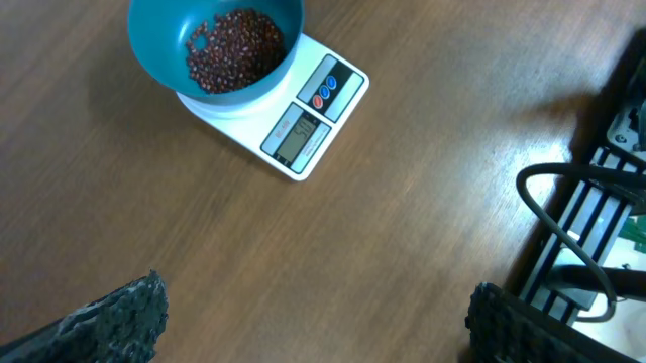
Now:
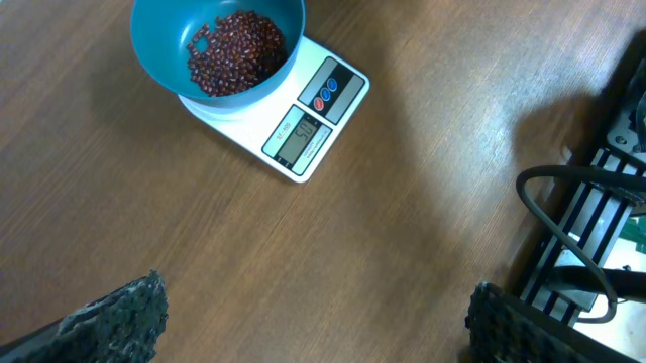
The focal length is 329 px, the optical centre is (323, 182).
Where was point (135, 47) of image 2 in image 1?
[133, 44]
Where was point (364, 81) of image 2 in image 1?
[364, 78]
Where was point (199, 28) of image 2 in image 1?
[197, 26]
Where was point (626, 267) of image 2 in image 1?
[625, 266]
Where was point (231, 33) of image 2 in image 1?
[230, 31]
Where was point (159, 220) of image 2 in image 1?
[158, 218]
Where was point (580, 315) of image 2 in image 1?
[579, 314]
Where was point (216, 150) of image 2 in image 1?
[215, 148]
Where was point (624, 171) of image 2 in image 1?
[624, 169]
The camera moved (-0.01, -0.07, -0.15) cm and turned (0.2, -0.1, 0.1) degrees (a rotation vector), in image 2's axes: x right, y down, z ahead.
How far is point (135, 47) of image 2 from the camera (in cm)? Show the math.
Same point in image 1: (133, 44)
Lens distortion: small
Without the rotation = (133, 44) rotated by (-0.2, 0.1, -0.1) degrees = (134, 46)
Disparity in x = 134 - 135 = -1 px, too small to triangulate
Depth: about 30.3 cm
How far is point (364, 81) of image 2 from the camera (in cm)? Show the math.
Same point in image 1: (364, 78)
Lens distortion: small
Without the rotation = (364, 78) rotated by (-0.2, 0.1, -0.1) degrees = (364, 79)
Disparity in y = 79 - 81 = -2 px, too small to triangulate
Depth: about 39.4 cm
